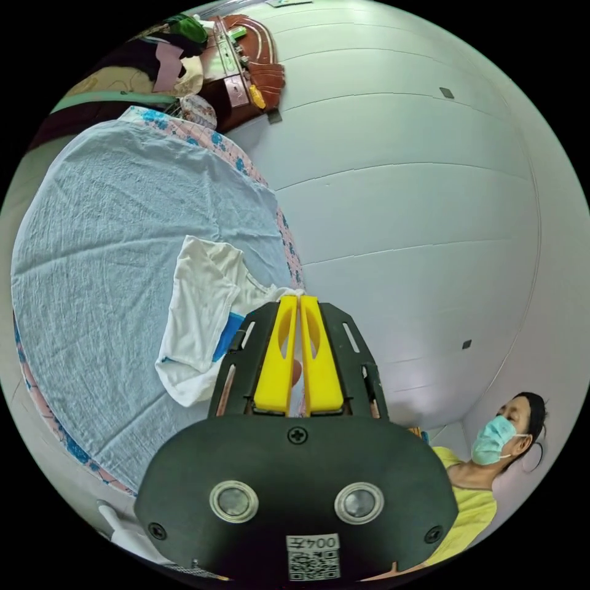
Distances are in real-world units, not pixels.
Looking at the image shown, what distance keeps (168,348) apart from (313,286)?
104.8 cm

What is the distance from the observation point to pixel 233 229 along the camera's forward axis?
1.584 ft

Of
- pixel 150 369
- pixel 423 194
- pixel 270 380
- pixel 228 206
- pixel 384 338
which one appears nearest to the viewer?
pixel 270 380

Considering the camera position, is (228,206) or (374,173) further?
(374,173)

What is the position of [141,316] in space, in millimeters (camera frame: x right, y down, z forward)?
(-252, 25, 213)

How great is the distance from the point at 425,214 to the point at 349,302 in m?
0.787

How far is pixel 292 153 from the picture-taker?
0.827 metres

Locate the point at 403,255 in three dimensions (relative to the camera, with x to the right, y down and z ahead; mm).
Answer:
(681, -289, 965)

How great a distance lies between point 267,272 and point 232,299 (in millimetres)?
265

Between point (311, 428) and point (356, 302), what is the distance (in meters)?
1.217

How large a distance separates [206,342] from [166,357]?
0.102m

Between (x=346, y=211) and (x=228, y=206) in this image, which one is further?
(x=346, y=211)

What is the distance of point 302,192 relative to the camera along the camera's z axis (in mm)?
938

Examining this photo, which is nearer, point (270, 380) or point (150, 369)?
point (270, 380)

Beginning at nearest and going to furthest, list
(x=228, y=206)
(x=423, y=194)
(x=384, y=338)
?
1. (x=228, y=206)
2. (x=423, y=194)
3. (x=384, y=338)

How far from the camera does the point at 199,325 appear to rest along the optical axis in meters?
0.326

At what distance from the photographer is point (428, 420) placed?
1.701 m

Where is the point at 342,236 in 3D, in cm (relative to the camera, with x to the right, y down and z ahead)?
(28.5, -39.6, 101.6)

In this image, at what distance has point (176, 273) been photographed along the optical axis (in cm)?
28.2

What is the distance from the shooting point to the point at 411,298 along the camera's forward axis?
1071 mm

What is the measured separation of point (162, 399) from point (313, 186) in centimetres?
114.7

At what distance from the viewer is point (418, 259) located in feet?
3.103

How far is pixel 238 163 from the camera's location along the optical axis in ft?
1.753
